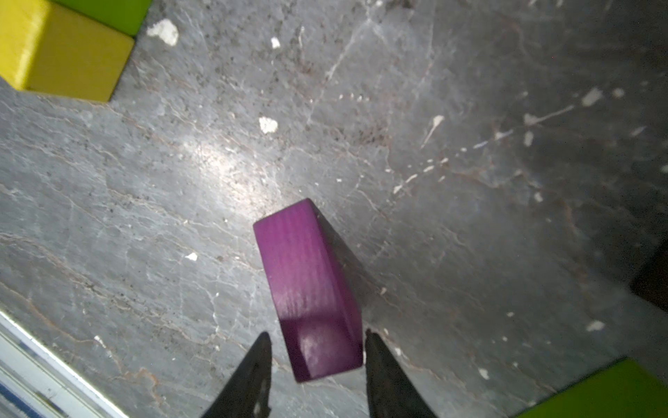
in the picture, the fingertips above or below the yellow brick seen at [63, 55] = below
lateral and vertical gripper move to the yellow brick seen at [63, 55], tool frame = 3.4 inches left, 3.8 inches up
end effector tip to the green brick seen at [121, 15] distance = 5.4 inches
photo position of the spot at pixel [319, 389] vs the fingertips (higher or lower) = lower
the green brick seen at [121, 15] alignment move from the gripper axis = 2.9 inches left, 4.3 inches up
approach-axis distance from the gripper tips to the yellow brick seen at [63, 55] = 1.1 inches
